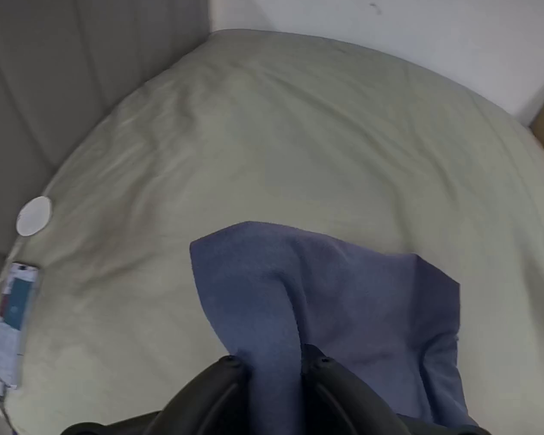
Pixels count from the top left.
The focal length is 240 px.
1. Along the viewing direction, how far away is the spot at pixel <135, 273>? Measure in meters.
0.215m
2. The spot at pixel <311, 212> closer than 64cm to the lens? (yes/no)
yes
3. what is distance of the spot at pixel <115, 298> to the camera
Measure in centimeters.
19.9cm
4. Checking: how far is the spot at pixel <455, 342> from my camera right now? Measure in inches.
7.0in
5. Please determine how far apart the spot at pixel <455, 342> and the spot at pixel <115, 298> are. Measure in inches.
13.5in
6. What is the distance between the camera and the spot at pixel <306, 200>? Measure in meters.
0.277m
